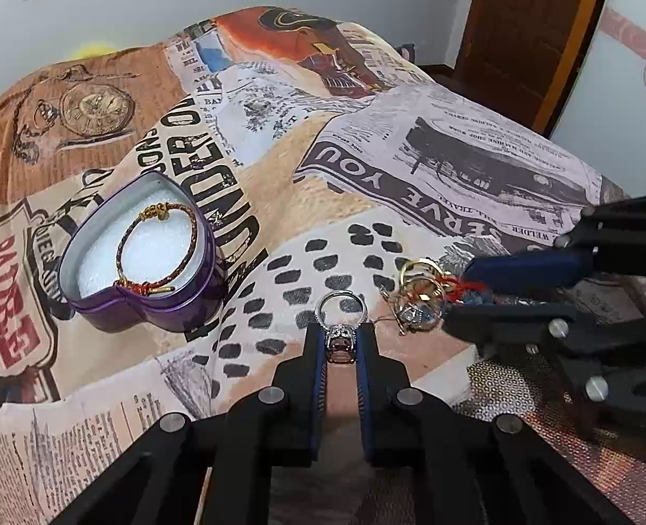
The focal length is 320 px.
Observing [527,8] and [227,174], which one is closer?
[227,174]

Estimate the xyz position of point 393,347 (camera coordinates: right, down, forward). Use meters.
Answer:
(0.027, 0.033, 0.119)

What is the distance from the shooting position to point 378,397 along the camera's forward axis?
3.26 inches

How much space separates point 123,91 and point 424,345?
1.871ft

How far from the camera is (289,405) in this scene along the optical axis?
7.8 centimetres

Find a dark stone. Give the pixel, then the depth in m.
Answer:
(341, 321), 0.128 m

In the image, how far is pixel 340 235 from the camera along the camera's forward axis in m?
0.15

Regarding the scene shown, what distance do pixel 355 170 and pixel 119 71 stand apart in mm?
560

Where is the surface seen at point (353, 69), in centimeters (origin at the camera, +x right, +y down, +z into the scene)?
(4.5, -31.0, 45.2)

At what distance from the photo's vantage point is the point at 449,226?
0.17 m

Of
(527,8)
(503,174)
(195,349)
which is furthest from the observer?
(527,8)

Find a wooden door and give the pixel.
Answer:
(530, 3)

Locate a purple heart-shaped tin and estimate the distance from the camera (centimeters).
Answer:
(141,256), 16.3 centimeters

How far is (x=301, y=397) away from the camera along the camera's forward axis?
0.270 ft

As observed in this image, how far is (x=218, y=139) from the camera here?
255 mm

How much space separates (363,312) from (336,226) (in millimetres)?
48

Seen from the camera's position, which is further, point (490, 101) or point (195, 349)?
point (490, 101)

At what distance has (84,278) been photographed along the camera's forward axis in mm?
152

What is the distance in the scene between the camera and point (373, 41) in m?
0.52
